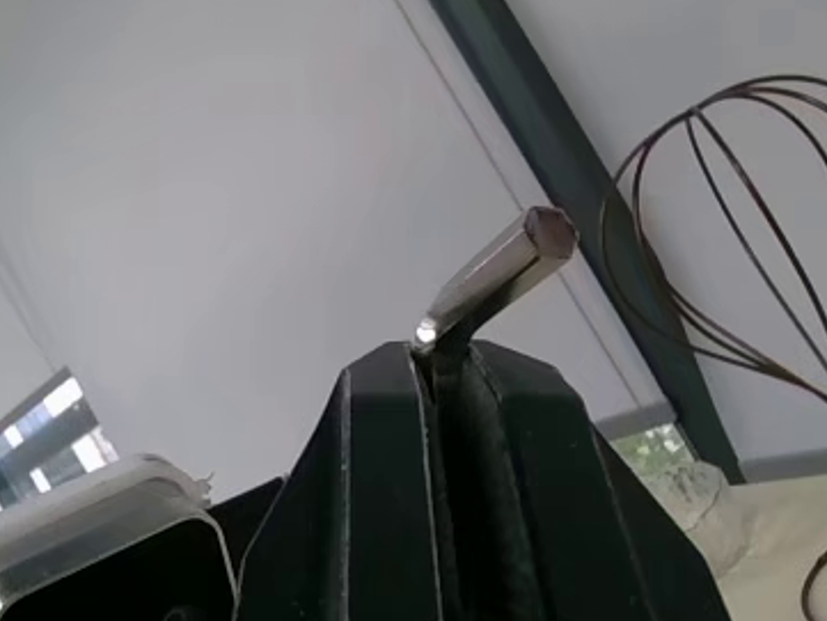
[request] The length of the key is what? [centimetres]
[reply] Roughly 1.9 cm.
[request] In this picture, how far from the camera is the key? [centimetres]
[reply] Roughly 8.7 cm.
